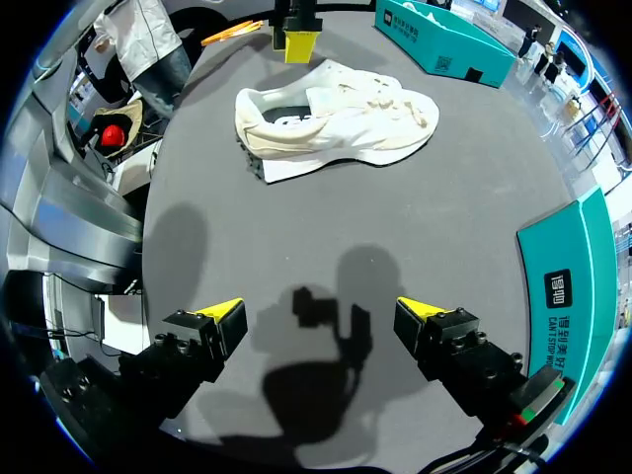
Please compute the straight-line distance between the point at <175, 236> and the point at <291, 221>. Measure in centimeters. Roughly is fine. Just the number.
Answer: 18
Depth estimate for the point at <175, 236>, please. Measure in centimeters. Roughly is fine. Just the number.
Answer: 26
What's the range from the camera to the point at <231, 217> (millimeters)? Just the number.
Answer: 264
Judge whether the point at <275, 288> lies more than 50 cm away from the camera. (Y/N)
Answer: N
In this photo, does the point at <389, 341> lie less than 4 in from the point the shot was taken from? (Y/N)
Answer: N
